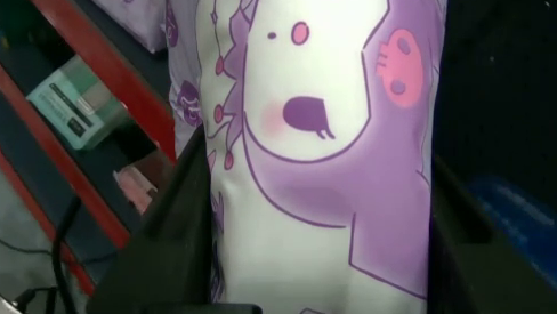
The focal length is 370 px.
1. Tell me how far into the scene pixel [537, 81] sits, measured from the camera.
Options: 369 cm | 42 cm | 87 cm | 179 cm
42 cm
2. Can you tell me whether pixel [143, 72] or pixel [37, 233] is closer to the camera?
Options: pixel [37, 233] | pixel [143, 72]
pixel [143, 72]
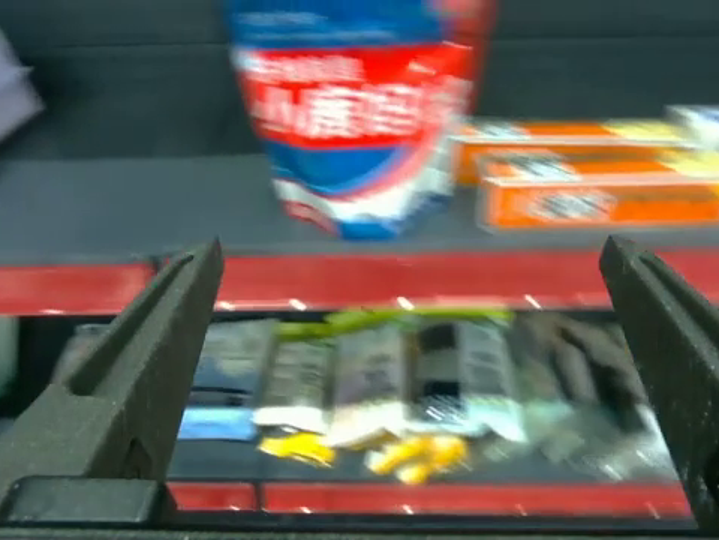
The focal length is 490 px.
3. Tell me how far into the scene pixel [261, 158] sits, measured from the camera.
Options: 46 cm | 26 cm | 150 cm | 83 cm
46 cm
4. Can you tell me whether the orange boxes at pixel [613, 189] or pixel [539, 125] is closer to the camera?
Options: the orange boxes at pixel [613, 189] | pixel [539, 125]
the orange boxes at pixel [613, 189]
